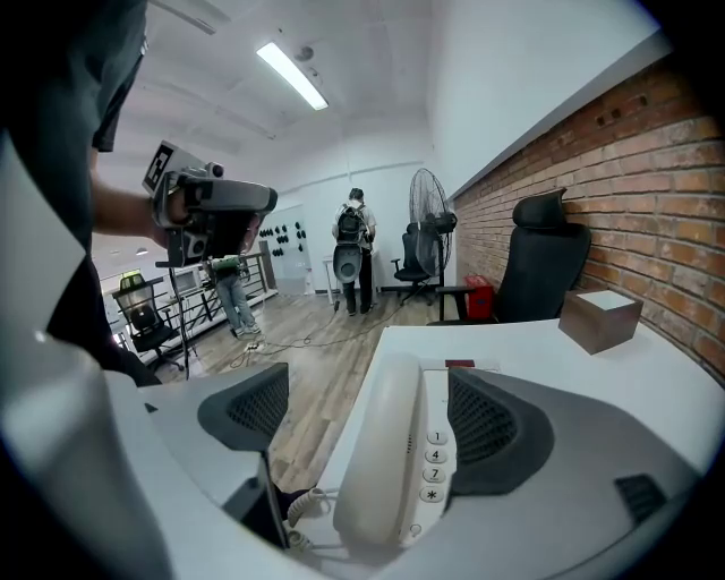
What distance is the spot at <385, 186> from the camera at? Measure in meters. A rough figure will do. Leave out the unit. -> 2.6
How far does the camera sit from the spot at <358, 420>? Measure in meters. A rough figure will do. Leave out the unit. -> 0.2
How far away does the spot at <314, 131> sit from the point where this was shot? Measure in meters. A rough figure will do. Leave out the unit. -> 2.5
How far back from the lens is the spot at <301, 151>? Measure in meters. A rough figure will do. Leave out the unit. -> 2.7
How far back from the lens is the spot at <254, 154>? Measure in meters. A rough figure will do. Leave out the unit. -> 2.9
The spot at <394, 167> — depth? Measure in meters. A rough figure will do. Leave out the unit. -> 2.5
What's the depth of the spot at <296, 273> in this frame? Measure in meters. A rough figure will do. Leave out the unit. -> 3.6
